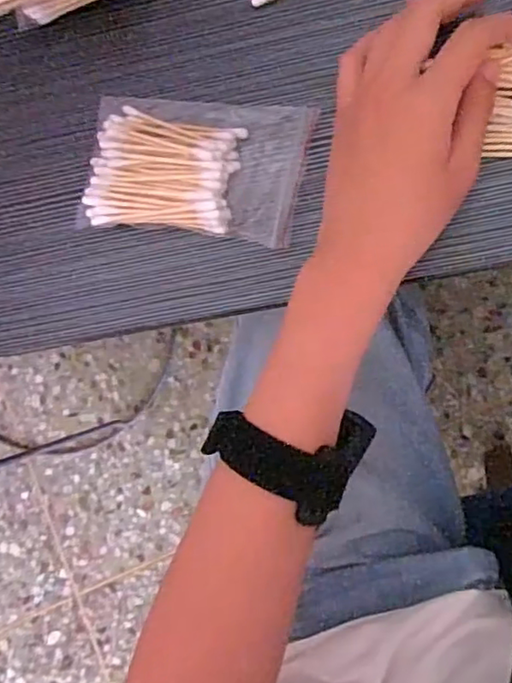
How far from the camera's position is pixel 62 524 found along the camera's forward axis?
903 mm

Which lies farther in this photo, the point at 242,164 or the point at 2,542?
the point at 2,542

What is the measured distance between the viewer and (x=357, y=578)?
1.257ft

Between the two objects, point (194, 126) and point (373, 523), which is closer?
point (194, 126)

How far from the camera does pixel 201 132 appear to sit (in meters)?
0.31

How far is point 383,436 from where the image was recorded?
399 mm

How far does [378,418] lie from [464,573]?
0.10m

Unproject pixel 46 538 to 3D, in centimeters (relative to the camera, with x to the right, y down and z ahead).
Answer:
(-28.3, 26.6, 90.2)

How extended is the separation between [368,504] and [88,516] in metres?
0.60

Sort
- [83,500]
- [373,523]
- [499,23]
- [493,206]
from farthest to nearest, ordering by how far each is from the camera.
[83,500]
[373,523]
[493,206]
[499,23]

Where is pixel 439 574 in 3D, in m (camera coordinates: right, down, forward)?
(0.115, 0.142, 0.377)

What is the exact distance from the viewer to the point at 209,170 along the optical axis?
30.0 centimetres

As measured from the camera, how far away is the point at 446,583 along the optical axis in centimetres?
37.4

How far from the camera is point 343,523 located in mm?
389

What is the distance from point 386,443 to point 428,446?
0.127ft

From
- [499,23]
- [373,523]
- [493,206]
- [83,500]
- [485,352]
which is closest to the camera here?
[499,23]

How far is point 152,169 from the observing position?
1.022 ft

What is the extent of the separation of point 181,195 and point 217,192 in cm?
2.1

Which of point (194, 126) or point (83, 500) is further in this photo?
point (83, 500)

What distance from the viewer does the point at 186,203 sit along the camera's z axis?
1.004 feet

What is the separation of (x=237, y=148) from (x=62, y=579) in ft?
2.53

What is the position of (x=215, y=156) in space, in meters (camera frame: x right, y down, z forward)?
(-0.021, -0.097, 0.301)

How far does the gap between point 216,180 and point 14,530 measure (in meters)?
0.78
